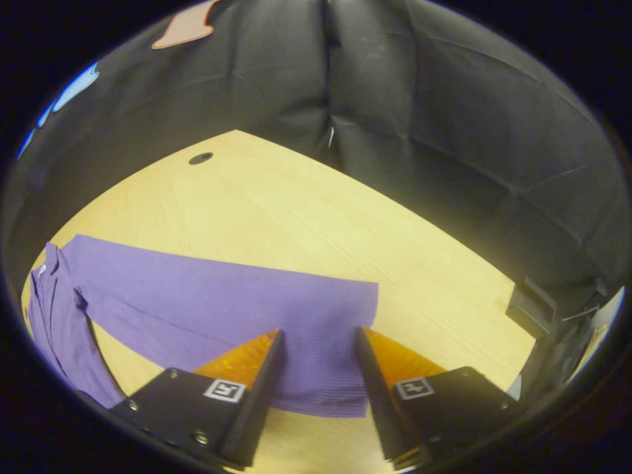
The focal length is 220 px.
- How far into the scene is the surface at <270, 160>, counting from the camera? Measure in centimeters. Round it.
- Close to 33 cm.
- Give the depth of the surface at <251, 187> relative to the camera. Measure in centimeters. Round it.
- Estimated at 27 cm.
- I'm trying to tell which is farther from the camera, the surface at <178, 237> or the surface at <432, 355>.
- The surface at <178, 237> is the farther one.
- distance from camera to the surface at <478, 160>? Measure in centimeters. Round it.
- Its depth is about 34 cm.
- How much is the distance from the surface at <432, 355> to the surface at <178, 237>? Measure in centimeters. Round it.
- Somewhere around 29 cm.
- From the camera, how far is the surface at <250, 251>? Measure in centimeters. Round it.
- Roughly 19 cm.
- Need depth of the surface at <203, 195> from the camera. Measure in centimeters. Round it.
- About 27 cm.
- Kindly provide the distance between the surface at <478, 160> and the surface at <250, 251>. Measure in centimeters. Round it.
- Straight line: 50 cm.
